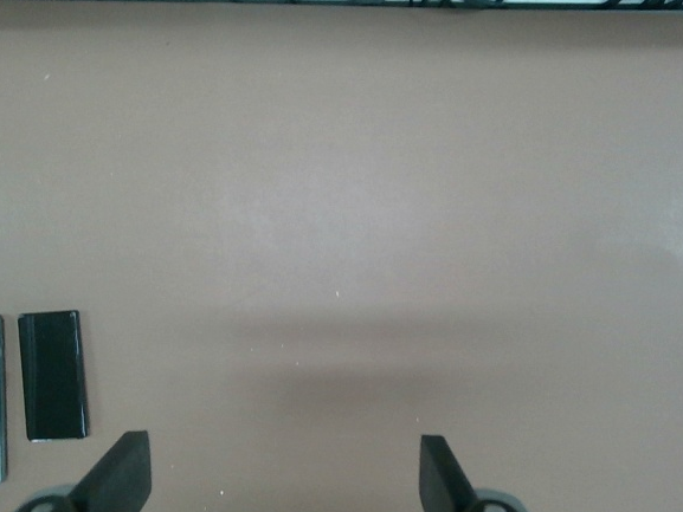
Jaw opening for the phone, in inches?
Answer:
3.0 inches
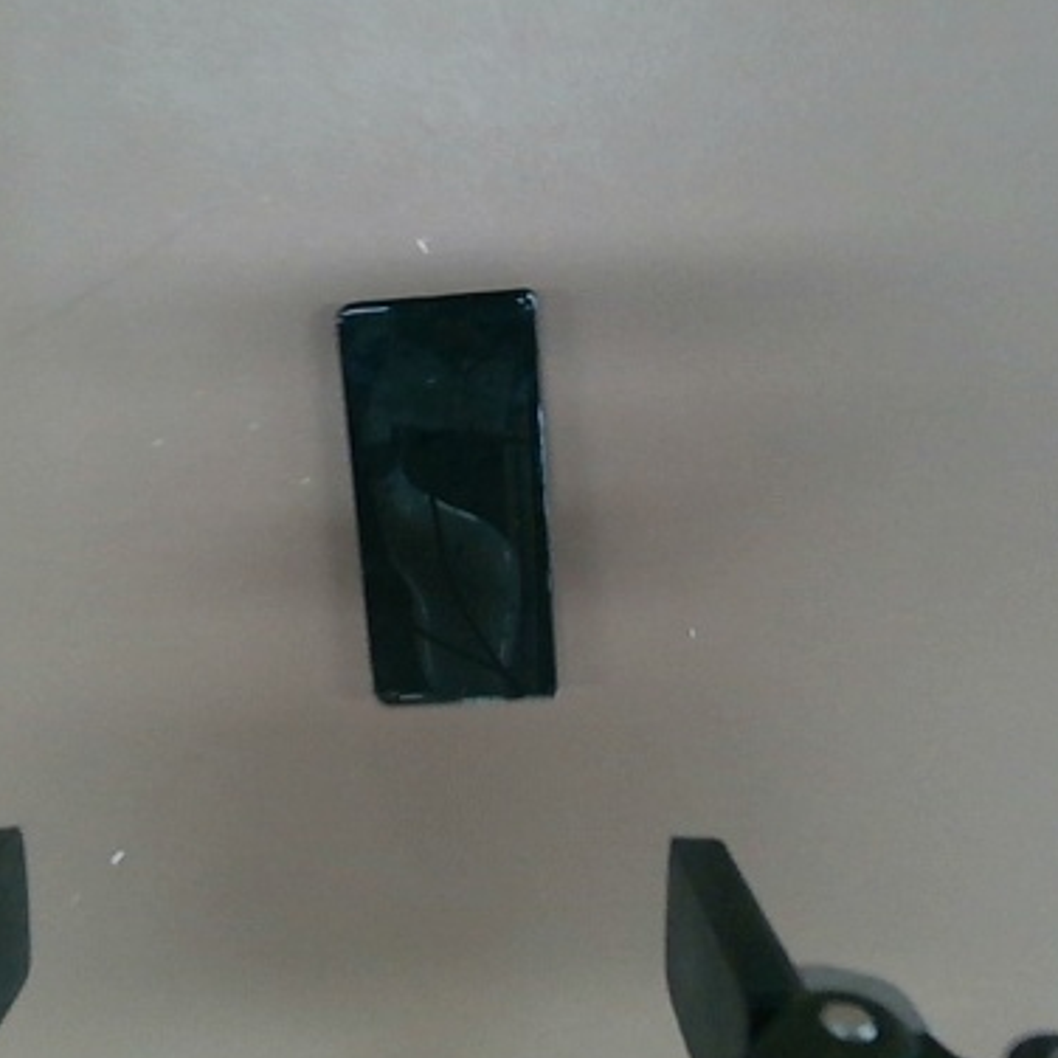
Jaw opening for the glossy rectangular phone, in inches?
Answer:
2.8 inches
